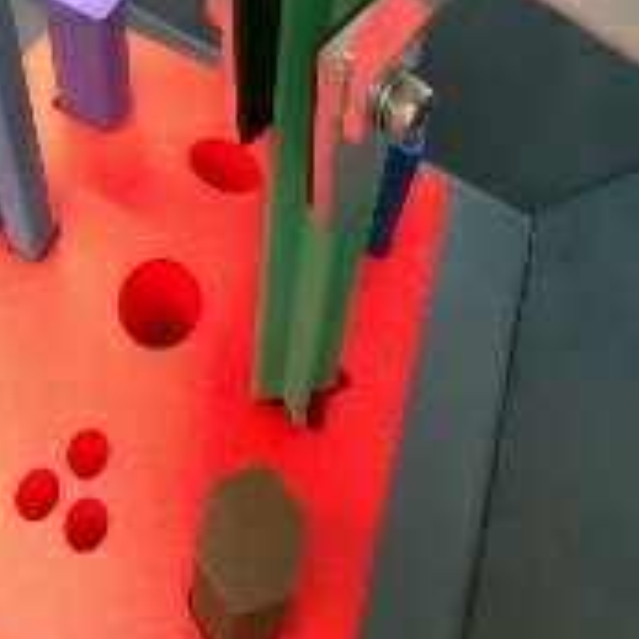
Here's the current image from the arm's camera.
Tell which is farther away: point x=123, y=145 or point x=319, y=24.
Answer:
point x=123, y=145
What's the camera's distance to point x=485, y=500?
Answer:
29.5 cm
Estimate how far from the lens point x=120, y=434 is.
Answer:
21.8 cm
distance from camera to point x=522, y=552?
Answer:
26.5 cm
What is the Euclidean distance between point x=592, y=404 and point x=319, y=24?
Answer:
20.5 cm
Check whether the distance from the camera to point x=123, y=49 is below 18 cm.
Answer:
no
What's the length of the vector from point x=522, y=552 to point x=123, y=49?
Answer:
25.1 cm
What's the depth to point x=592, y=404?
Answer:
28.1 cm
